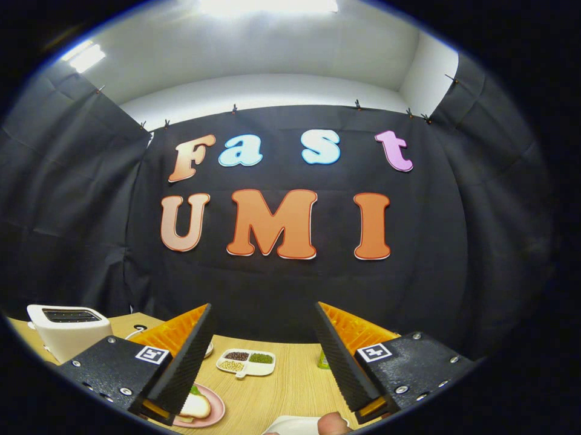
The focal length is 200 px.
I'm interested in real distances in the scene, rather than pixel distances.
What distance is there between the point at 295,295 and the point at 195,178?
84.7 centimetres

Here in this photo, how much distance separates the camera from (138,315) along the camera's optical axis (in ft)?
1.946

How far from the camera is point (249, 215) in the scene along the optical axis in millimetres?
858

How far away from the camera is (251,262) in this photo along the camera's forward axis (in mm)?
798

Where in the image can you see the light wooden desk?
[290, 386]

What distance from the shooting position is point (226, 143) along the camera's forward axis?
1.031 meters

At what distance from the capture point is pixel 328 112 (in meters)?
1.031

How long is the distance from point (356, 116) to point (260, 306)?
126.8 centimetres

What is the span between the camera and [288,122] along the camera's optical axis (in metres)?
1.026

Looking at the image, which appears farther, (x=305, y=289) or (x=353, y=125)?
(x=353, y=125)

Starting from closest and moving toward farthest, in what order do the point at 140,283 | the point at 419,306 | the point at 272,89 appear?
the point at 419,306, the point at 140,283, the point at 272,89

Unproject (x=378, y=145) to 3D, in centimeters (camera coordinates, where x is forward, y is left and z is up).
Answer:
(92.2, -47.8, 43.9)

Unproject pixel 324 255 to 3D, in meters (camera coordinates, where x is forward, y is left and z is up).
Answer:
(0.775, -0.137, -0.174)

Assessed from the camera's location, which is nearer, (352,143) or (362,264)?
(362,264)

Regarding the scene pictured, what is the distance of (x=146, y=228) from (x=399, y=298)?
1.374 m

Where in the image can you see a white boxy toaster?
(67, 329)

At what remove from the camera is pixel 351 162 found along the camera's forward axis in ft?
2.955

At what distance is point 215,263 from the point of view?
2.680ft

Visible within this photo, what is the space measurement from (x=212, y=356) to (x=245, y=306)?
32.8 centimetres
